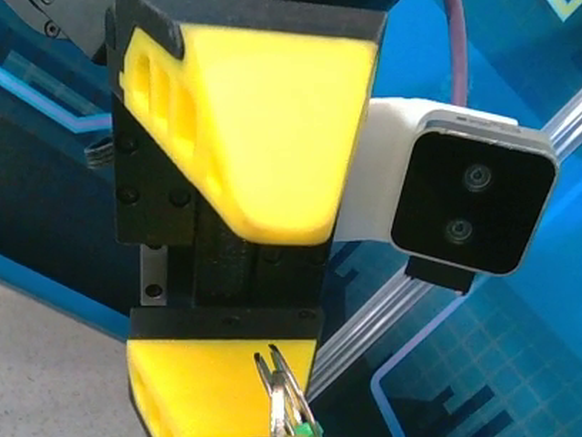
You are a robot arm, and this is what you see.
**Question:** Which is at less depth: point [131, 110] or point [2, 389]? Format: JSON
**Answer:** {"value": "point [131, 110]"}

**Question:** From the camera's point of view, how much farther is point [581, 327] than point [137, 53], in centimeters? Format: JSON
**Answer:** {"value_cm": 56.6}

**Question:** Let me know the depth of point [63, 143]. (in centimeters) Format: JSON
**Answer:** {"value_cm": 69.3}

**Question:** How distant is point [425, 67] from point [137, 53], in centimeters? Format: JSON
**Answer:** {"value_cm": 70.1}

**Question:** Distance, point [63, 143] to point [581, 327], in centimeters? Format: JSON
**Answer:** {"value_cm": 67.6}

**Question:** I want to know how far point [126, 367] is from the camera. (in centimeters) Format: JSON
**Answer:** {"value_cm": 72.0}

